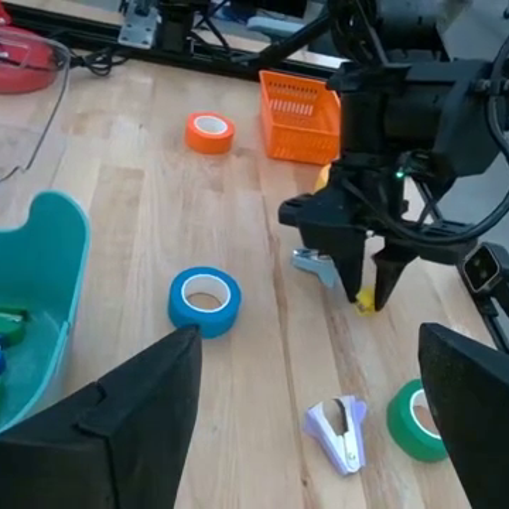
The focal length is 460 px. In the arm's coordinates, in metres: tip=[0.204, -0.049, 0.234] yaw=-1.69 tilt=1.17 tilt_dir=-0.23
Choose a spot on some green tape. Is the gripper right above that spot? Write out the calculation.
Green tape: pixel (417, 440)
Spot straight below the gripper: below the picture
Offset right in the picture ≈ 0.162 m
Offset up in the picture ≈ 0.089 m
Picture right, in the arm's axes = (cos(yaw), sin(yaw)) = (cos(-1.69), sin(-1.69)) = (-0.119, -0.993)
Picture up, in the arm's axes = (-sin(yaw), cos(yaw)) = (0.993, -0.119)
Move = offset right × picture right + offset up × picture up = 0.162 × (-0.119, -0.993) + 0.089 × (0.993, -0.119) = (0.069, -0.171) m
Goal = tip + move = (0.204, -0.049) + (0.069, -0.171) = (0.273, -0.220) m
Length of the move = √(0.069² + (-0.171)²) = 0.184 m
Lined up (within 0.02 m)? 0.184 ≥ 0.02, so no
